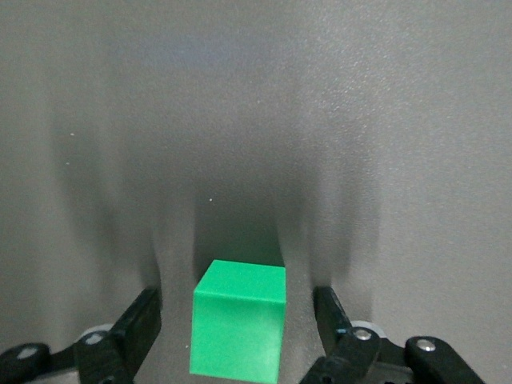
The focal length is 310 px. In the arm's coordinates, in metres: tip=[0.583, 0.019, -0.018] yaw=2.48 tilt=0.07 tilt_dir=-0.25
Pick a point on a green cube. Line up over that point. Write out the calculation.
Green cube: pixel (241, 327)
Spot straight below the gripper: (239, 312)
Gap right in the image: about 0.008 m
Gap up in the image: about 0.018 m (as if seen from straight overhead; perspective puts the point's pixel below the landing spot)
Image right, in the arm's axes = (cos(yaw), sin(yaw)) = (cos(2.48), sin(2.48)) = (-0.789, 0.614)
Image up, in the arm's axes = (-sin(yaw), cos(yaw)) = (-0.614, -0.789)
Move = gap right * image right + gap up * image up = 0.008 * (-0.789, 0.614) + 0.018 * (-0.614, -0.789) = (-0.017, -0.009) m
Goal = tip + move = (0.583, 0.019) + (-0.017, -0.009) = (0.566, 0.010) m
Length of the move = sqrt((-0.017)^2 + (-0.009)^2) = 0.019 m
Lined up before moving (within 0.02 m)? 0.019 < 0.02, so yes
